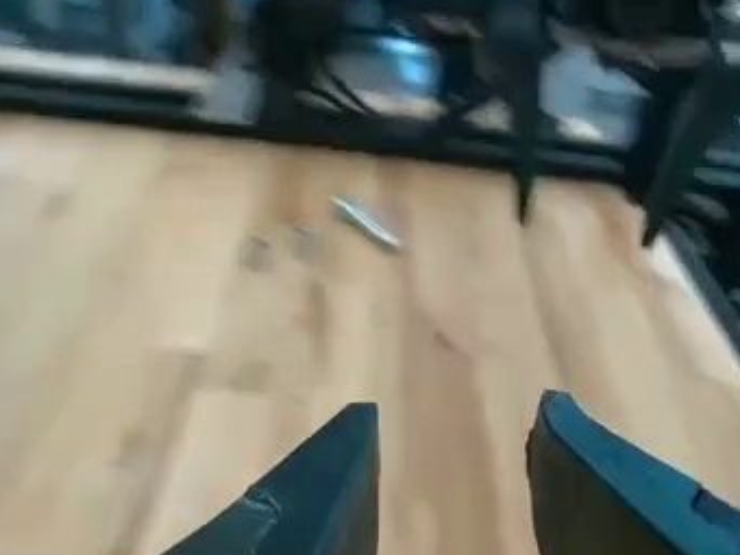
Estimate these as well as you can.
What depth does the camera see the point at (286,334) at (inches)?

Approximately 18.1 in.

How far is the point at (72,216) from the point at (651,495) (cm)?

Approximately 54.4 cm.

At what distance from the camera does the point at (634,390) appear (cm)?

Approximately 45.1 cm.

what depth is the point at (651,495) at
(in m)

Approximately 0.073 m.

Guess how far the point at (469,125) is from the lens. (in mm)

Approximately 748 mm.

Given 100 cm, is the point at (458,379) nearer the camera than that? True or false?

True.

